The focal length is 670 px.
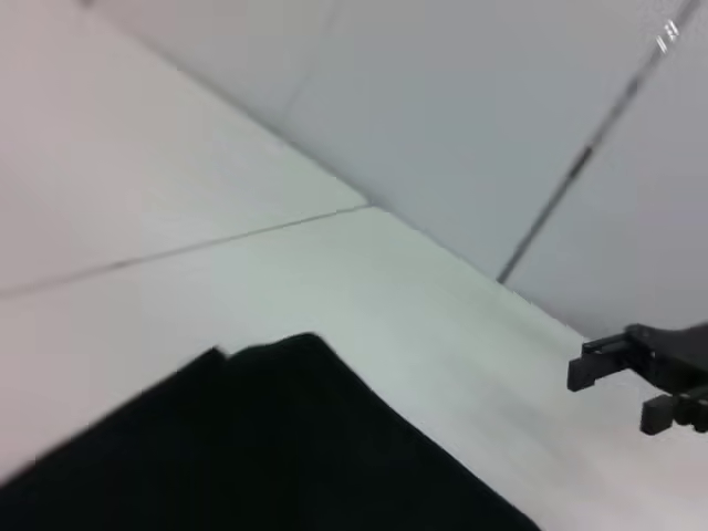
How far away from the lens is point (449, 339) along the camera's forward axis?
651 mm

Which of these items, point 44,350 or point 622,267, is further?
point 622,267

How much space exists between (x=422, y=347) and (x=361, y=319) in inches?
2.43

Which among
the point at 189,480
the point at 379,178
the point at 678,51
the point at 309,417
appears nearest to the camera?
the point at 189,480

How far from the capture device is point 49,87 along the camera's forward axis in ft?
2.256

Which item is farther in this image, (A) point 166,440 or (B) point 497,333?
(B) point 497,333

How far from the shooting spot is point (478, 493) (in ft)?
1.454

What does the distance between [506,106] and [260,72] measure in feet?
1.146

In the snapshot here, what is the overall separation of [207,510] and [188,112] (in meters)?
0.597

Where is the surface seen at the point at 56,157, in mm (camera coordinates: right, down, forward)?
(-246, -95, 578)

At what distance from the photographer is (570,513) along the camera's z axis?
490 mm

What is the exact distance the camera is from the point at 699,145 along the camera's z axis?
0.725 m

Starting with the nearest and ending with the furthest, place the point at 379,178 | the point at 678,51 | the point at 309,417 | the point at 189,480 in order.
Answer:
1. the point at 189,480
2. the point at 309,417
3. the point at 678,51
4. the point at 379,178

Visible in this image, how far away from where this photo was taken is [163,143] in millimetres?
714

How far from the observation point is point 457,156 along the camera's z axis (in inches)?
33.12

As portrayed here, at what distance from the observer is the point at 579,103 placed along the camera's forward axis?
0.767 m

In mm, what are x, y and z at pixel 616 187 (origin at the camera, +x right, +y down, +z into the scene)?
(306, -93, 768)

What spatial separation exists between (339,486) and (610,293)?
1.704 feet

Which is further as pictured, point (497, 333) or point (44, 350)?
point (497, 333)

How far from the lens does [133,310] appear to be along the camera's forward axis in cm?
45.5

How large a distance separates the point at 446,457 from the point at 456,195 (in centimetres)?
45.3

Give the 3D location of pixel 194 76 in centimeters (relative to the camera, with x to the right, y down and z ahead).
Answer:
(-21.6, -27.4, 96.4)

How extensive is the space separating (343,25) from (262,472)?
65.6 centimetres
